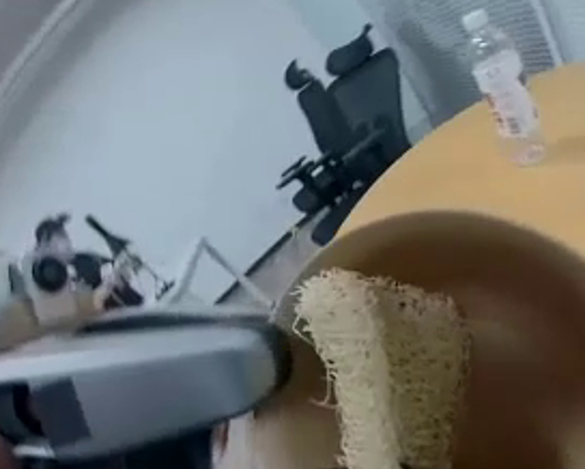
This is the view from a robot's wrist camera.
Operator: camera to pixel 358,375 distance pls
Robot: Approximately 3.5 inches.
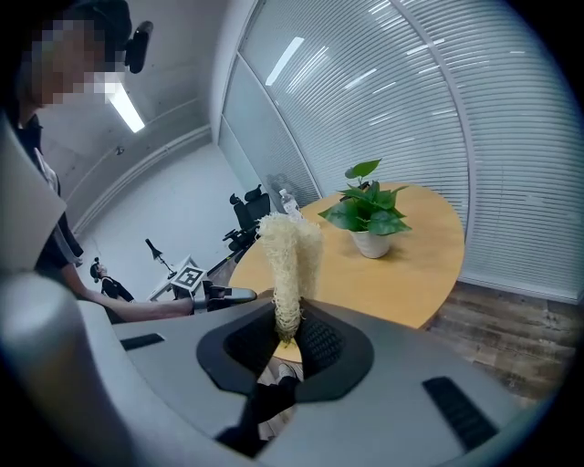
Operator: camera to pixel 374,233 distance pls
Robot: Approximately 9.7 inches.
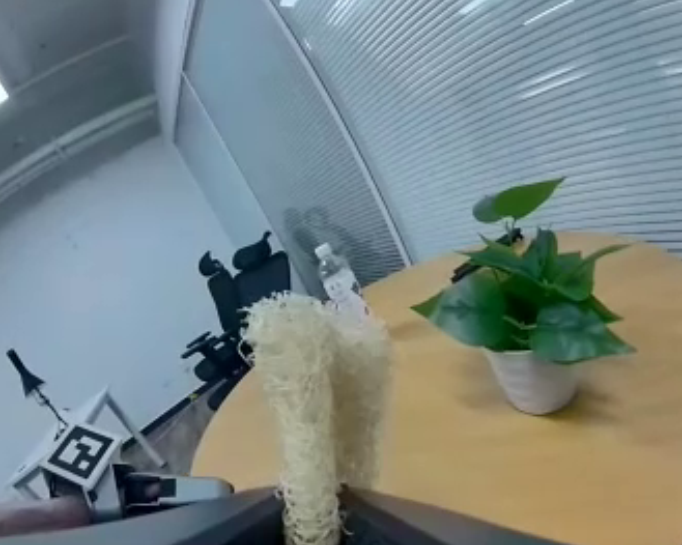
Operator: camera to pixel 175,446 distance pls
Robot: Approximately 88.9 inches.
